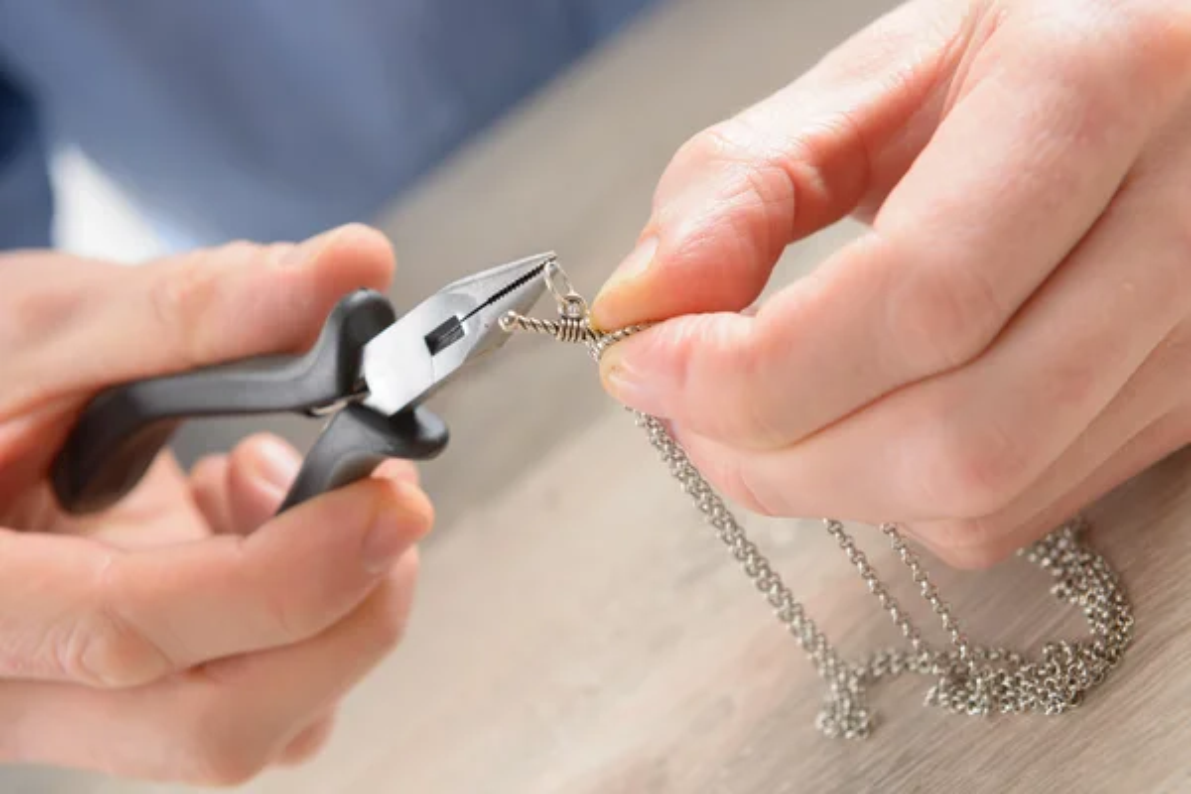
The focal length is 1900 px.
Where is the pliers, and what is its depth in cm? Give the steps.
Position in the image: (314, 382)
Edges: (52, 477), (540, 294)
Size in the image = sqrt((540 - 52)^2 + (477 - 294)^2) = 521 px
Actual size ≈ 10.5 cm
Distance from the camera = focal length * actual size / size in the image = 1900 * 10.5 / 521 = 38.3 cm
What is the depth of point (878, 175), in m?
0.386
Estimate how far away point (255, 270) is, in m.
0.416
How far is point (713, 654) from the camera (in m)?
0.416
